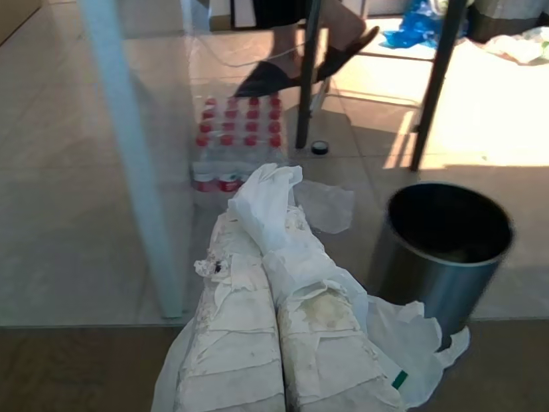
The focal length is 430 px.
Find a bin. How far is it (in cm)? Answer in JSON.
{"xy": [447, 231], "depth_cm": 79.4}
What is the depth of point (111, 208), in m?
1.228
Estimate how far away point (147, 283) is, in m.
1.027
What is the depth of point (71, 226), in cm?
118.0
